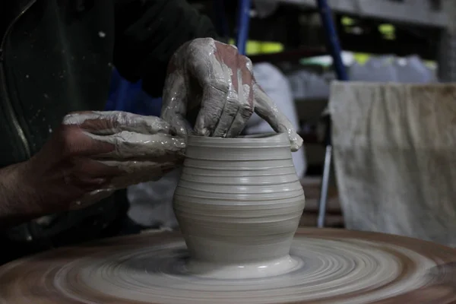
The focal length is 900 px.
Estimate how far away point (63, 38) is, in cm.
119.1
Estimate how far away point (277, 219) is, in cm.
92.8
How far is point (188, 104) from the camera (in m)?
1.050
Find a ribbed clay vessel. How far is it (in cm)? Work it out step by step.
Location: (239, 205)
Edge pixels: (239, 138), (240, 278)
Apparent size = sqrt((240 - 239)^2 + (278 - 138)^2) = 140 px
Actual size ≈ 14.5 cm
Distance from the camera = focal length * actual size / apparent size = 900 * 14.5 / 140 = 93.2 cm
